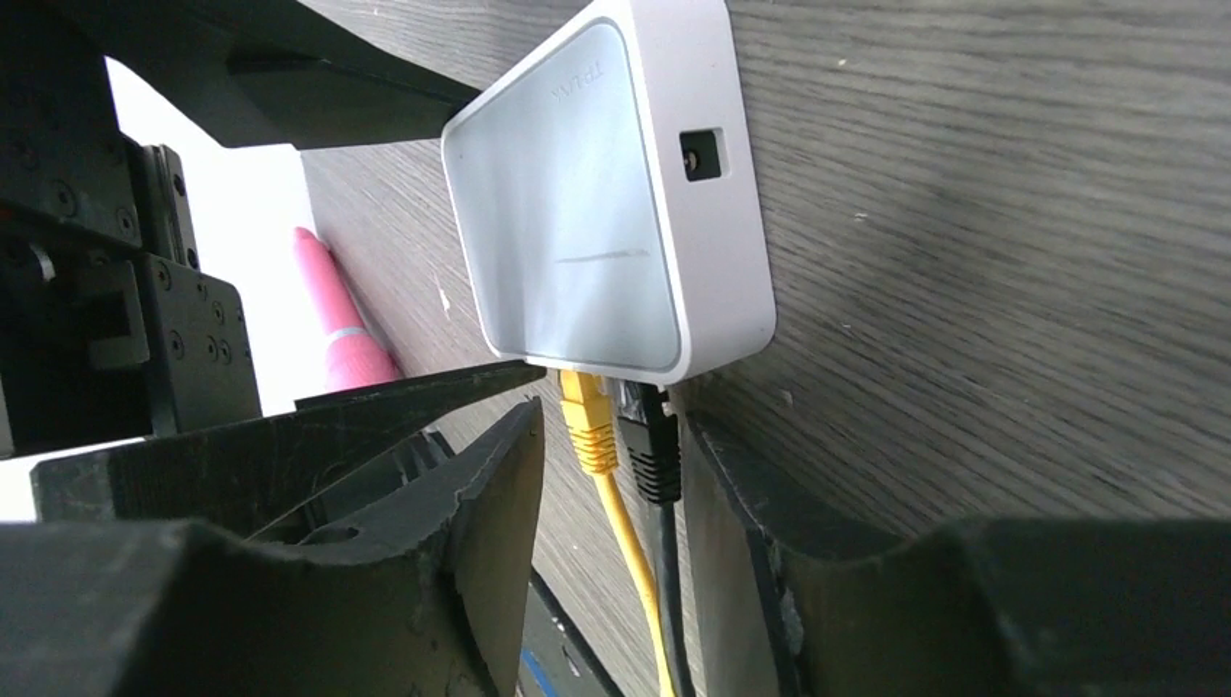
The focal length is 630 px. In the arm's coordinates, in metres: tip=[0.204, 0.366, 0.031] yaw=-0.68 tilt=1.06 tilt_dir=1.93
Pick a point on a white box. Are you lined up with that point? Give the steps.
White box: at (617, 262)
Where the gripper would land if lowered vertically: (606, 421)
Gap right in the image ~ 0.012 m
Gap up in the image ~ 0.043 m
Image right, in the arm's axes = (cos(yaw), sin(yaw)) = (cos(-0.68), sin(-0.68)) = (0.778, -0.629)
Image up, in the arm's axes = (-sin(yaw), cos(yaw)) = (0.629, 0.778)
Move = gap right * image right + gap up * image up = 0.012 * (0.778, -0.629) + 0.043 * (0.629, 0.778) = (0.036, 0.026) m
Target = tip + move = (0.204, 0.366) + (0.036, 0.026) = (0.240, 0.392) m
Length of the move = sqrt(0.036**2 + 0.026**2) = 0.044 m
Lined up (within 0.02 m)? 0.044 >= 0.02, so no
